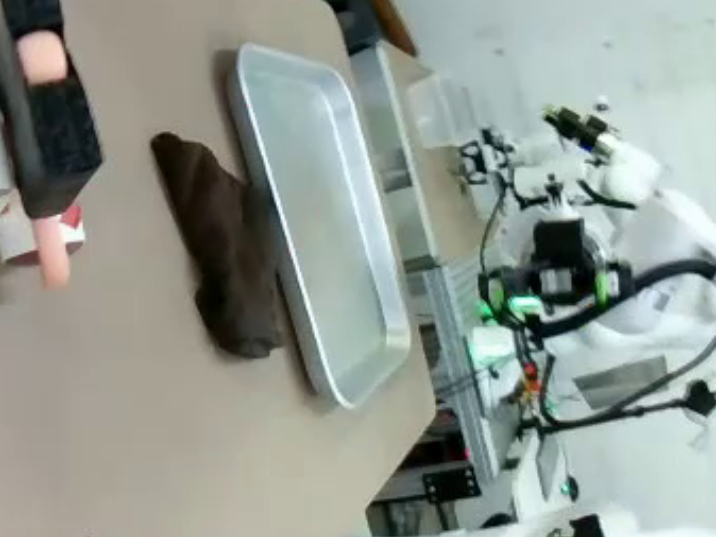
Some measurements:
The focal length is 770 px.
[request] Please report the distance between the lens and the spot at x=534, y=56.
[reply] Its depth is about 2.51 metres.
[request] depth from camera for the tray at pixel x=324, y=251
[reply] 0.83 metres or so.
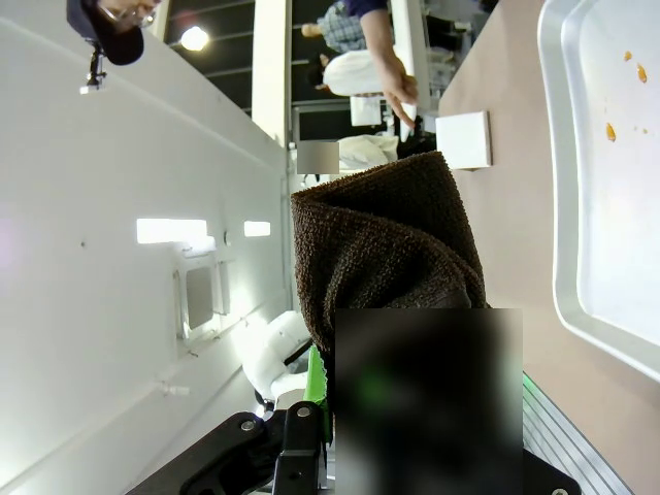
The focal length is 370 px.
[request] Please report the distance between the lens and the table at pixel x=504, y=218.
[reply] Its depth is about 0.60 metres.
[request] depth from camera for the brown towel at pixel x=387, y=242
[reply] 0.10 metres or so.
